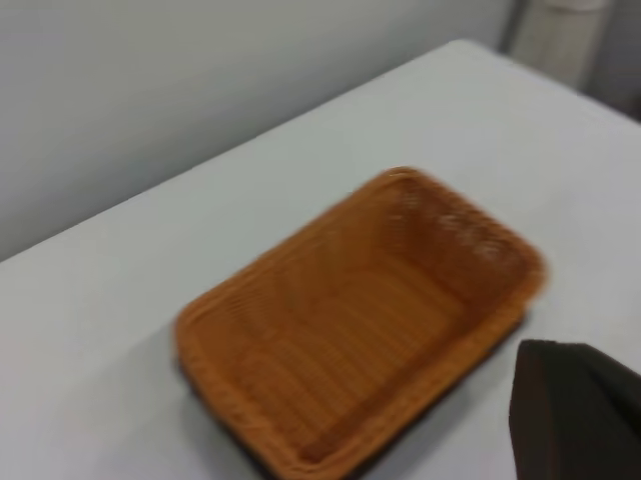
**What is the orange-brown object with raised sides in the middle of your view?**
It is a shallow rectangular basket or tray.

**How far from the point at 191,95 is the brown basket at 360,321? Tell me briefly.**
It comes to 38.5 cm.

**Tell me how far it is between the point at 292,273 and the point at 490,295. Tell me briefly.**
Approximately 19.7 cm.

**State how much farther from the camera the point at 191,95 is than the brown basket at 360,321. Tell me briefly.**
Just about 17.8 cm.

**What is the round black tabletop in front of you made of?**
The tabletop in front of you is white rather than black, and its visible edge is straight, but I can't tell what it's made of.

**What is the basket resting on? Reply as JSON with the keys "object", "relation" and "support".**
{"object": "basket", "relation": "on", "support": "white surface"}

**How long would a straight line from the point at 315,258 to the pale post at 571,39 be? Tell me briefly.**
roughly 80.2 cm

